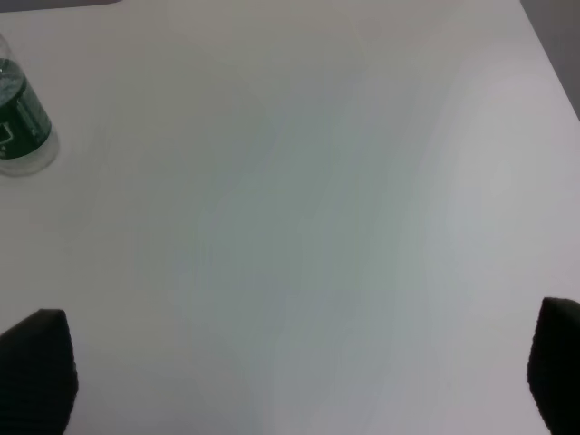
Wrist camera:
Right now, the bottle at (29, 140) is 31.4 cm from the gripper tips.
